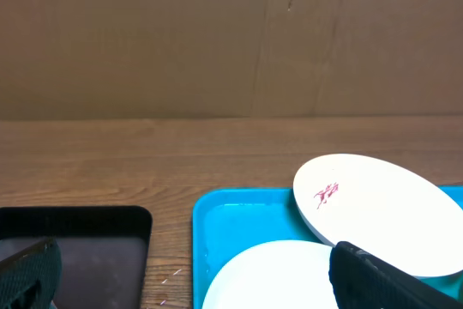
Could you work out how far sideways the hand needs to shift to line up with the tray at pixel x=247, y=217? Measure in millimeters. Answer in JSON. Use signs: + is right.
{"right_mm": 64}

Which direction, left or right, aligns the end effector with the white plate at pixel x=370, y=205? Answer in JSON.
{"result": "right"}

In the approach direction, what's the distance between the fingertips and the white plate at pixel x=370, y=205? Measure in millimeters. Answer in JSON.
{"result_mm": 215}

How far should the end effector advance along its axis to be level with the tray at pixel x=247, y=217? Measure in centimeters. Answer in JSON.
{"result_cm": 20.4}

